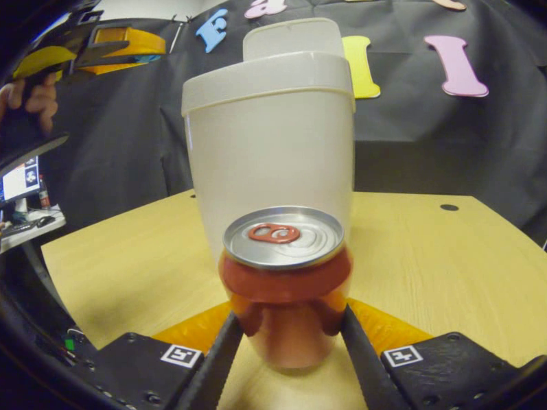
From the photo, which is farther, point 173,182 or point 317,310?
point 173,182

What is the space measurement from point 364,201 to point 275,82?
0.496 metres

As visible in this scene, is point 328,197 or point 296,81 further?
point 328,197

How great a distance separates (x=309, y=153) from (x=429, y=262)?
257mm

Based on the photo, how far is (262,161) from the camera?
0.680ft

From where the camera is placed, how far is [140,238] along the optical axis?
457 millimetres

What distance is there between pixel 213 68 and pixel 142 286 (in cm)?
106.5

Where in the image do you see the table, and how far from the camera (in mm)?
[456,266], 224 mm

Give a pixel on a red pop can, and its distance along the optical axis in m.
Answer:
[283,293], 0.079 m

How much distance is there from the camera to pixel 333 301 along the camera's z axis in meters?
0.088

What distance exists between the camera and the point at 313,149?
0.193m

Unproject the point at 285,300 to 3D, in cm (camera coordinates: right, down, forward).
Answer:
(0.4, 4.3, 7.9)

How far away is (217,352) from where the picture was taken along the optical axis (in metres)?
0.077

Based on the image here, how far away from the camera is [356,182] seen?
68.9cm

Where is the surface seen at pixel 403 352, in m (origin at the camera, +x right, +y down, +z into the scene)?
(0.050, 0.068, 0.056)

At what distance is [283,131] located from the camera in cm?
19.2

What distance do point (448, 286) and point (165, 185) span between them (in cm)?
124.0

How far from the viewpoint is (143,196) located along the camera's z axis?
1002 millimetres

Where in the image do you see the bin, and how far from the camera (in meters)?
(271,149), 0.201 meters

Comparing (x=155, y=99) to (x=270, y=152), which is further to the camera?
(x=155, y=99)
